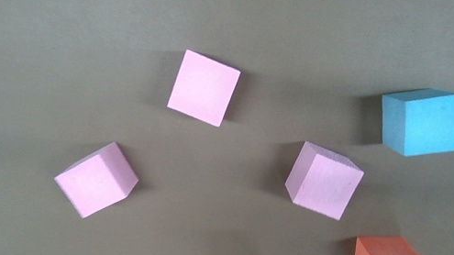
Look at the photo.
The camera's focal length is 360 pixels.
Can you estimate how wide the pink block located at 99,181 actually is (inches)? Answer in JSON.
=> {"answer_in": 3.2}
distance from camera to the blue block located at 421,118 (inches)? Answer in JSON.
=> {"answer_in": 14.7}
